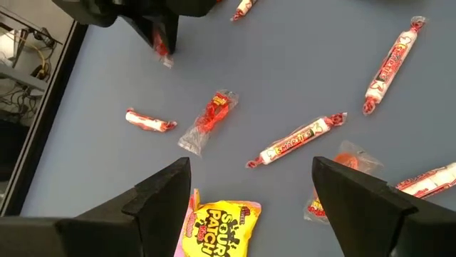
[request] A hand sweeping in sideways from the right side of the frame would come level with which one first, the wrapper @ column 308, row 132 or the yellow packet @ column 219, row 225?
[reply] the wrapper
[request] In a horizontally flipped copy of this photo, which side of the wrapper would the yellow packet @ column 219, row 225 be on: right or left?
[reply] right
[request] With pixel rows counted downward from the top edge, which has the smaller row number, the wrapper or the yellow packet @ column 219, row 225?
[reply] the wrapper
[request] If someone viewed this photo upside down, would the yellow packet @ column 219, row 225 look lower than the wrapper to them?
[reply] no
